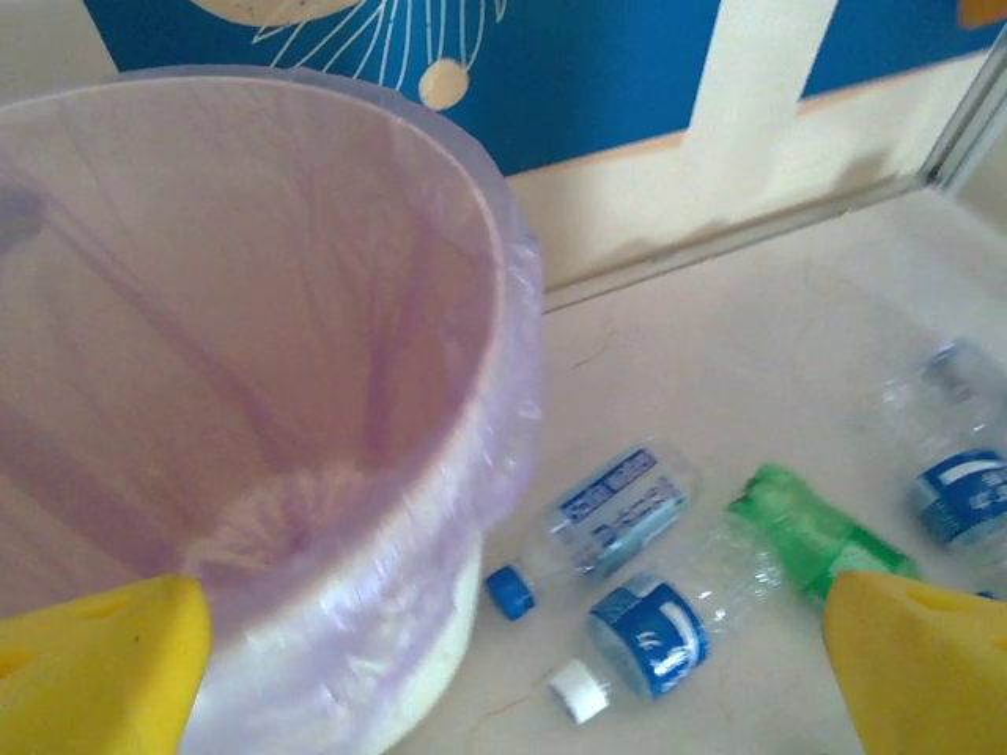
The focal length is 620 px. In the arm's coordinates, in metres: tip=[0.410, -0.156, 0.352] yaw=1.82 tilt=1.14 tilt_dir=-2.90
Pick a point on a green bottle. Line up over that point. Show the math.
Green bottle: pixel (820, 541)
Spot straight below the gripper: below the image
Error right in the image: about 0.200 m
Error up in the image: about 0.136 m
Image right, in the arm's axes = (cos(yaw), sin(yaw)) = (cos(1.82), sin(1.82)) = (-0.247, 0.969)
Image up, in the arm's axes = (-sin(yaw), cos(yaw)) = (-0.969, -0.247)
Move = error right * image right + error up * image up = 0.200 * (-0.247, 0.969) + 0.136 * (-0.969, -0.247) = (-0.181, 0.160) m
New position = tip + move = (0.410, -0.156) + (-0.181, 0.160) = (0.229, 0.004) m
Distance to move = sqrt((-0.181)^2 + 0.160^2) = 0.242 m
Lined up already (within 0.02 m)? 0.242 >= 0.02, so no
